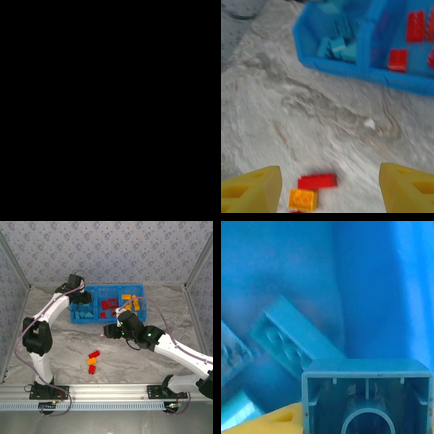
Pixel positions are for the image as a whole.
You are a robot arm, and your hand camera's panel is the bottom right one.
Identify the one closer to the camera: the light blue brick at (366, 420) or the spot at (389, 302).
light blue brick at (366, 420)
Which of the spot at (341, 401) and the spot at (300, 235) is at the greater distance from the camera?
spot at (300, 235)
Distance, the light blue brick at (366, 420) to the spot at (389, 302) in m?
0.086
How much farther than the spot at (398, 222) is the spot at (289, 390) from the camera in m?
0.090
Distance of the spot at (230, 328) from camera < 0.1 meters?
No.
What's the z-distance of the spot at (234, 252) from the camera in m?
0.229
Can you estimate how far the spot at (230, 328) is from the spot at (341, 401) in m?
0.159
